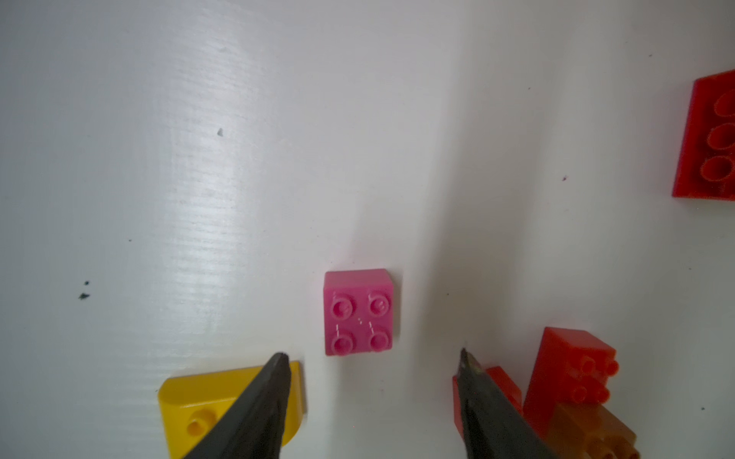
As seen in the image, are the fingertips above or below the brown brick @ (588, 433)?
In the image, the fingertips are above the brown brick @ (588, 433).
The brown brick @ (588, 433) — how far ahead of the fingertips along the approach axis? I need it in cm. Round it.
Something like 1 centimeter.
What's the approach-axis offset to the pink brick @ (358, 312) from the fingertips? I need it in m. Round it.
The pink brick @ (358, 312) is 0.02 meters ahead.
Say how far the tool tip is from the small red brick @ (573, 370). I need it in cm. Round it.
I estimate 12 centimeters.
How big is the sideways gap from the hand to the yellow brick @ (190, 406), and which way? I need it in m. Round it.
0.08 meters left, approximately.
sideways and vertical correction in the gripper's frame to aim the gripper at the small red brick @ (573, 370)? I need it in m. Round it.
Move the gripper 0.11 meters right and 0.04 meters down.
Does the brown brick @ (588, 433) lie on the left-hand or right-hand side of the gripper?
Confirmed: right.
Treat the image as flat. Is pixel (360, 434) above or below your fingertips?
In the image, pixel (360, 434) is below the fingertips.
